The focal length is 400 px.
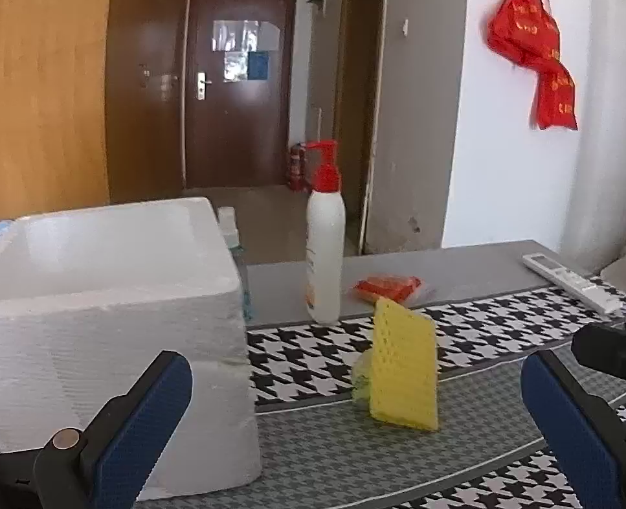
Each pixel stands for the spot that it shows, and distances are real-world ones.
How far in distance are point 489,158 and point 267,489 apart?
150.7cm

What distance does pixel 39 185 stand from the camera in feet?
3.995

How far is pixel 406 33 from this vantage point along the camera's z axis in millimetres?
1659

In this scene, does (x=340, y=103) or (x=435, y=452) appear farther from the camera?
(x=340, y=103)

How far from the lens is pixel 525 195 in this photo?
155.3 cm

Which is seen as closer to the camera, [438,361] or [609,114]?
[438,361]

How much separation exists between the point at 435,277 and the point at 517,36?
3.756 ft

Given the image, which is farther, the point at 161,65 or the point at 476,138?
the point at 161,65

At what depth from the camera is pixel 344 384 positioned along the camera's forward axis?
1.179ft

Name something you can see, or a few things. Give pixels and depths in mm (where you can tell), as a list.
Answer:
- yellow netted sponge (404, 373): 312 mm
- orange packet (388, 289)
- white remote (576, 282): 498 mm
- white foam box (107, 318): 169 mm

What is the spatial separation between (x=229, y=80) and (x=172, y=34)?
3.293ft

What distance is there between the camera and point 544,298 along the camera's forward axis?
0.499m

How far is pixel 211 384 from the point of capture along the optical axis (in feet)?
0.671

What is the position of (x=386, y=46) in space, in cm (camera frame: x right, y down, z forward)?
(37.1, -110.8, 190.1)

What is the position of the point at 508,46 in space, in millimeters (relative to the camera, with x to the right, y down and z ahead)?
(709, -770, 1201)

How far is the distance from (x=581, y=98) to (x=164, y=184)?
8.358ft

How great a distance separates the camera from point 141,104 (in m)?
1.770

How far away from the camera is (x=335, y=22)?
268.6cm
